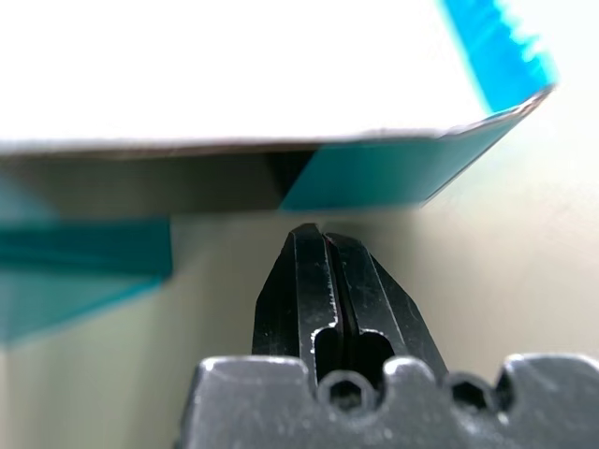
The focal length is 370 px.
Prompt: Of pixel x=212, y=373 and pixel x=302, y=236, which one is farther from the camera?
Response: pixel x=302, y=236

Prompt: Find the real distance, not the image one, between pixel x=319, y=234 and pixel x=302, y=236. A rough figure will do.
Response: about 4 millimeters

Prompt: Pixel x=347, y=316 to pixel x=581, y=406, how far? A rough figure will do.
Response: about 34 millimeters

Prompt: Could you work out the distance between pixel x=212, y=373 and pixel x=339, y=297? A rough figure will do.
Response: about 28 millimeters

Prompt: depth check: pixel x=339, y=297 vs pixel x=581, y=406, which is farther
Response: pixel x=339, y=297

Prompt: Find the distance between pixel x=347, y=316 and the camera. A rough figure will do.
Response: about 65 millimeters

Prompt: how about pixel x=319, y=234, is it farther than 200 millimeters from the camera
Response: no

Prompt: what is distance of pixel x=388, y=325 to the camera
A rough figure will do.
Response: about 62 millimeters

